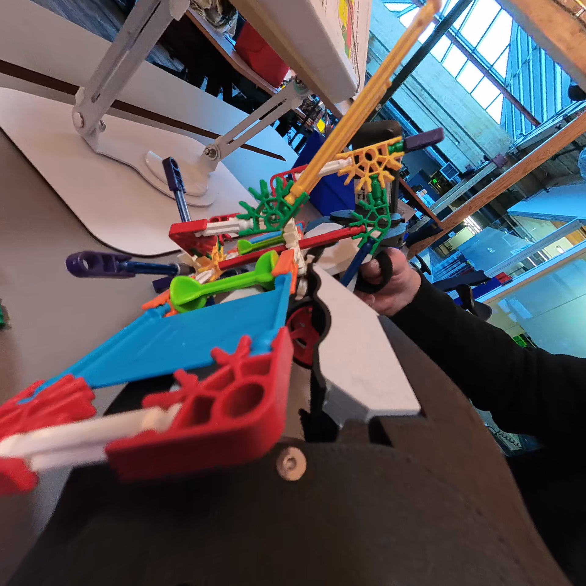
Is it point 93,276 or point 306,55 that's farther from the camera?
Point 306,55, I'd say.
What's the camera-distance offset of point 580,158 beyond point 187,98?
It's 2.656 meters deeper.
How far off is point 149,129 from whoever took this picture?
Its depth is about 0.280 meters.
Estimate how far from the lens point 422,134 is.
Maybe 0.159 meters.
the camera and point 145,4 less than 0.091 meters apart? (yes/no)
No
Determine the distance from point 306,55 to point 187,98.
Roughly 0.356 meters.
